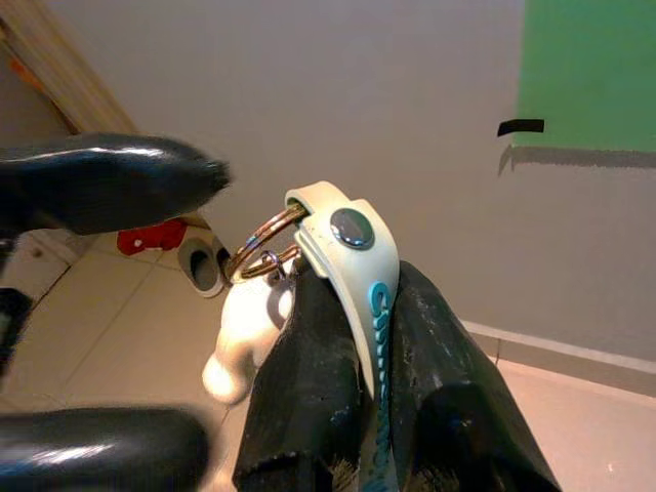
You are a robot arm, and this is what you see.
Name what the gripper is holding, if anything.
A keychain strap
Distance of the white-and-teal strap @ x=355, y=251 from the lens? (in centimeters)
7.4 cm
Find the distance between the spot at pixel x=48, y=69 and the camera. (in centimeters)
80.9 cm
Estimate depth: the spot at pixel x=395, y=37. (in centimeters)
42.8 cm
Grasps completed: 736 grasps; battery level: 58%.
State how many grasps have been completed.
736 grasps
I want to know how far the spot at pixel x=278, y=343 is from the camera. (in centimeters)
6.8 cm
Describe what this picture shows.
Black gripper fingers hold a pale keychain strap with a metal ring and a white charm, in front of a grey wall and a light tiled floor.
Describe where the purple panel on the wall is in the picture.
It's green, not purple, at the top right.
